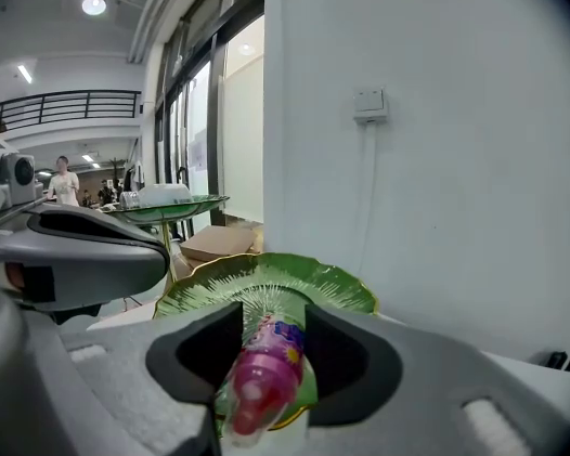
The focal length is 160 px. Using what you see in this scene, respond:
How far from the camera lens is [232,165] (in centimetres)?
123.5

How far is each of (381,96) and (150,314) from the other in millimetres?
765

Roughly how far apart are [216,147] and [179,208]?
1.42m

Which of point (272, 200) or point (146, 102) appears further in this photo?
point (146, 102)

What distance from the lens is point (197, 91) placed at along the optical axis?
1.33 meters

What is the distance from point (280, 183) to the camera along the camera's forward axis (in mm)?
552

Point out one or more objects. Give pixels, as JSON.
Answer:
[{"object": "pink bottle", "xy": [258, 385]}]

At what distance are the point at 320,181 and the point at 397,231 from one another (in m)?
0.26

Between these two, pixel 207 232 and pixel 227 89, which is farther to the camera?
pixel 227 89

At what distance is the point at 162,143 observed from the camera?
2347 mm

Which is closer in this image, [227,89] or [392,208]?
[392,208]

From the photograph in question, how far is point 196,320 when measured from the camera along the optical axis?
0.246ft

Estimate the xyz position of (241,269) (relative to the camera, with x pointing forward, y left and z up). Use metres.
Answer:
(0.210, 0.058, -0.056)

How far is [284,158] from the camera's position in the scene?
527mm

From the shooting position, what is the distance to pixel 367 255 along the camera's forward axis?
438 millimetres

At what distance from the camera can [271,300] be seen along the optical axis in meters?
0.18

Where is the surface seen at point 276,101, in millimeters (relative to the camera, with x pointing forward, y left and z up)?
(477, 21, 436)

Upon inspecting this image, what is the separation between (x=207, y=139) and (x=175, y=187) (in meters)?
1.45
